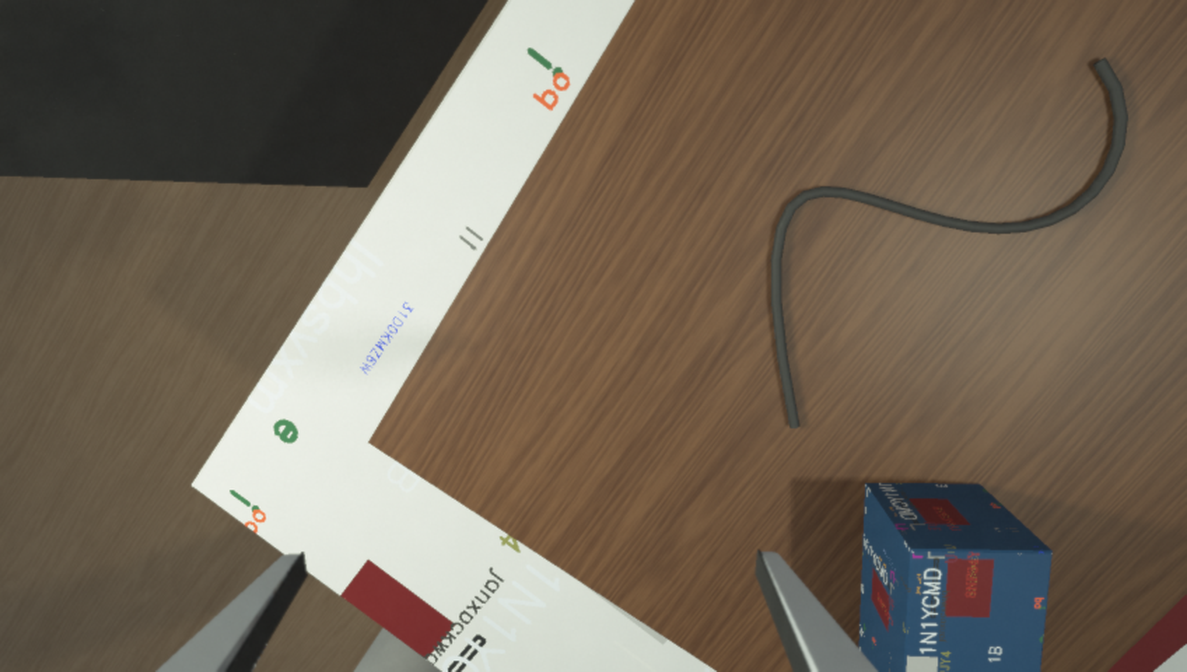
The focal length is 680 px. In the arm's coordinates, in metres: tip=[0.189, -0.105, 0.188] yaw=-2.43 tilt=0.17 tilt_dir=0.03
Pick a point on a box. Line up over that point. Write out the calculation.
Box: at (949, 581)
Where the gripper would land: (606, 366)
Offset right in the picture ≈ 0.142 m
Offset up in the picture ≈ -0.066 m
Picture right, in the arm's axes = (cos(yaw), sin(yaw)) = (cos(-2.43), sin(-2.43)) = (-0.757, -0.653)
Picture up, in the arm's axes = (-sin(yaw), cos(yaw)) = (0.653, -0.757)
Move = offset right × picture right + offset up × picture up = 0.142 × (-0.757, -0.653) + (-0.066) × (0.653, -0.757) = (-0.151, -0.043) m
Goal = tip + move = (0.189, -0.105) + (-0.151, -0.043) = (0.038, -0.148) m
Length of the move = √((-0.151)² + (-0.043)²) = 0.157 m
Lined up already (within 0.02 m)? 0.157 ≥ 0.02, so no
